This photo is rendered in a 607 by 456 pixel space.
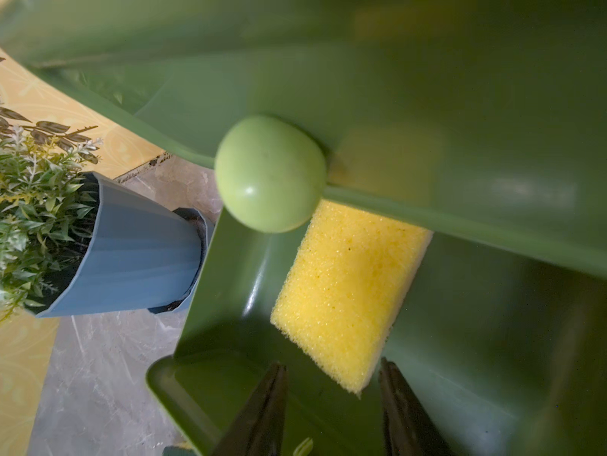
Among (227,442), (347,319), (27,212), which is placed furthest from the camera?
(27,212)

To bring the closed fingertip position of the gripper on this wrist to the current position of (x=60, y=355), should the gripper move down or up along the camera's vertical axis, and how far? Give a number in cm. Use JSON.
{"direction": "down", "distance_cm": 14.4}

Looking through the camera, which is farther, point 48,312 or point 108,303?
point 108,303

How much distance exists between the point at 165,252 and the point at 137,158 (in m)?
0.317

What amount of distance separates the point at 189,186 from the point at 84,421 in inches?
13.12

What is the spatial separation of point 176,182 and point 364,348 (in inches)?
16.11

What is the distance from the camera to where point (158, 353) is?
1.125 feet

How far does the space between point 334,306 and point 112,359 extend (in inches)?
15.85

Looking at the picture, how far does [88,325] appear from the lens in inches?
17.36

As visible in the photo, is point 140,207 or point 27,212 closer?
point 27,212

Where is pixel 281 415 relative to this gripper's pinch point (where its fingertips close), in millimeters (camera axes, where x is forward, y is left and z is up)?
(-7, 17, -8)

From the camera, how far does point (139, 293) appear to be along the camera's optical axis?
28.2 centimetres

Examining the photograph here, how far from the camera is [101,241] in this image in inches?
9.38

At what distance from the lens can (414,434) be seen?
0.194 ft

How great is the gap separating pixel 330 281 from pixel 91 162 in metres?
0.577

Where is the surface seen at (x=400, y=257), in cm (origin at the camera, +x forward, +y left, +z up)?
(12.6, -5.0, -1.4)

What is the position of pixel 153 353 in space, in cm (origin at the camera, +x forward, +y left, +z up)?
(34.8, 19.1, -15.1)

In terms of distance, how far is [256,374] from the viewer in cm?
18.8

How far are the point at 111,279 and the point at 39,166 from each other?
103 millimetres

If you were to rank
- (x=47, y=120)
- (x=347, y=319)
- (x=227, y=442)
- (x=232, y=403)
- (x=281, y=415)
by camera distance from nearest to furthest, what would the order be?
1. (x=227, y=442)
2. (x=281, y=415)
3. (x=347, y=319)
4. (x=232, y=403)
5. (x=47, y=120)

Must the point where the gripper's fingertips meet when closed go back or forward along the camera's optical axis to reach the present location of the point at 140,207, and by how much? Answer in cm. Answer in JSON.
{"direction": "forward", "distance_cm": 19.0}

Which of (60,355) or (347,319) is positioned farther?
(60,355)

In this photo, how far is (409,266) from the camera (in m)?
0.125

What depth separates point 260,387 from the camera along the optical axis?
81mm

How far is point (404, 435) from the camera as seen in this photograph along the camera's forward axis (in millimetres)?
61

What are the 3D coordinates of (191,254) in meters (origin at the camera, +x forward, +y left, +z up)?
(0.322, 0.133, -0.030)

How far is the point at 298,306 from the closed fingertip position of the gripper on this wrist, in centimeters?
5.6
